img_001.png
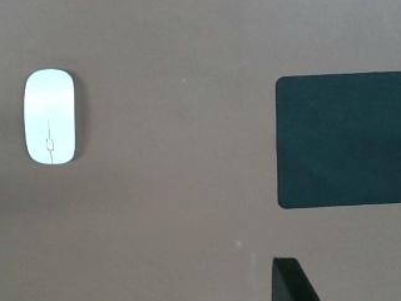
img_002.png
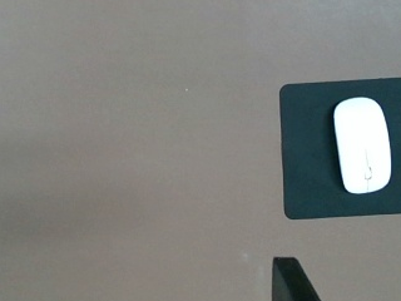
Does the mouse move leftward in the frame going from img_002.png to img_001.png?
yes

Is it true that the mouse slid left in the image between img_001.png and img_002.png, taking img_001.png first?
no

